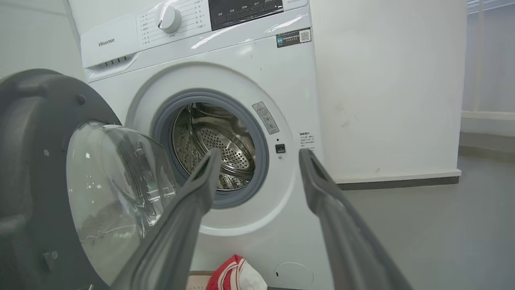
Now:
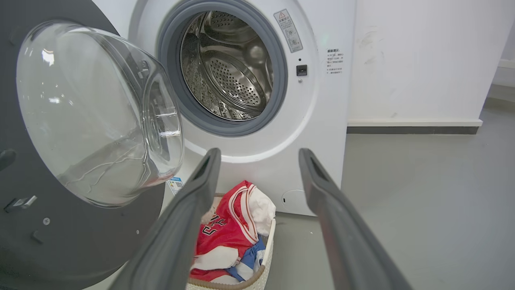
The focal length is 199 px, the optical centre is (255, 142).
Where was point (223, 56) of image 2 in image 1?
[213, 127]
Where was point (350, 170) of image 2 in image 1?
hidden
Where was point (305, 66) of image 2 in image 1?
[282, 145]
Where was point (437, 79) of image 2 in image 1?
[409, 136]
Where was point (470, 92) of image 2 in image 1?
[442, 145]
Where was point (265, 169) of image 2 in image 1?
[254, 241]
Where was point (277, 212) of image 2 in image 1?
[270, 288]
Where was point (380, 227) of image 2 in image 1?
out of view
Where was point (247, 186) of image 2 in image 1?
[237, 261]
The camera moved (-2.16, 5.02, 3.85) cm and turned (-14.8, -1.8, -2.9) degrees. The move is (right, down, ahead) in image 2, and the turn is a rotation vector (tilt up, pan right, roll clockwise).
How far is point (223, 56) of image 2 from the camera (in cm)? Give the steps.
Match in image 1: (213, 127)
Lens distortion: small
With the camera's turn undone = (213, 127) rotated by (14.8, 1.8, 2.9) degrees = (220, 71)
Parallax in y = 71 − 56 = 15 px
Pixels from centre = 71 − 142 = -71 px
Depth = (focal length × move down − pixels from centre × move ahead) ÷ parallax = (199 × 5.02 − (-71) × 3.85) ÷ 15 = (998.98 − (-273.35)) ÷ 15 = 1272.33 ÷ 15 = 84.8 cm
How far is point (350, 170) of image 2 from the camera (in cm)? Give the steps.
Match in image 1: hidden, so can't triangulate
Depth by eye ≈ 84.2 cm
